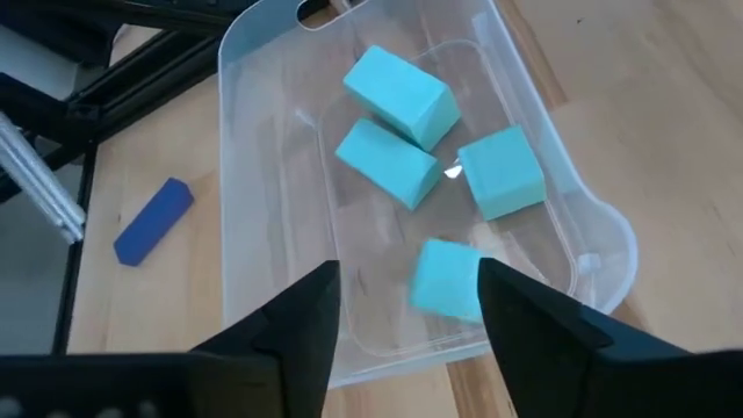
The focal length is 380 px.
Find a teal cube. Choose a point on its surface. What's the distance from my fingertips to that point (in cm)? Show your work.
Where the fingertips would meet: at (415, 274), depth ≈ 10.9 cm
Teal cube: at (401, 93), depth ≈ 20.2 cm
Forward = object depth − fingertip depth = 20.2 − 10.9 = 9.3 cm
Right of the fingertips ≈ 0.2 cm
Down from the fingertips ≈ -8.1 cm
Straight-line distance = √(forward² + right² + down²) = √(9.3² + 0.2² + (-8.1)²) = 12.3 cm
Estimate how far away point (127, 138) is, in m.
0.38
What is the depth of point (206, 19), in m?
0.29
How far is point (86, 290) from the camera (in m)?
0.33
